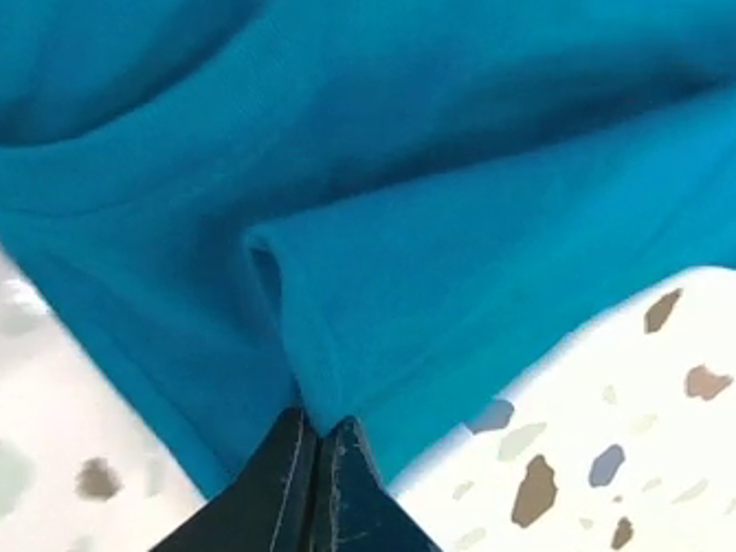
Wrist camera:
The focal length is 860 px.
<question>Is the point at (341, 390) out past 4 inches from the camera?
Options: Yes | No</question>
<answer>Yes</answer>
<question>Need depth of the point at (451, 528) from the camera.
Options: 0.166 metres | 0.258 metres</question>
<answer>0.258 metres</answer>
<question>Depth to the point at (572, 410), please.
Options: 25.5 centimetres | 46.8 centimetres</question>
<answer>25.5 centimetres</answer>
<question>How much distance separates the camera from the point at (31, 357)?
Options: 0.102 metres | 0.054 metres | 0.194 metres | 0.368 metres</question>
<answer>0.194 metres</answer>
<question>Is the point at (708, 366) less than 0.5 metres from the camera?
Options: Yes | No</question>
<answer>Yes</answer>
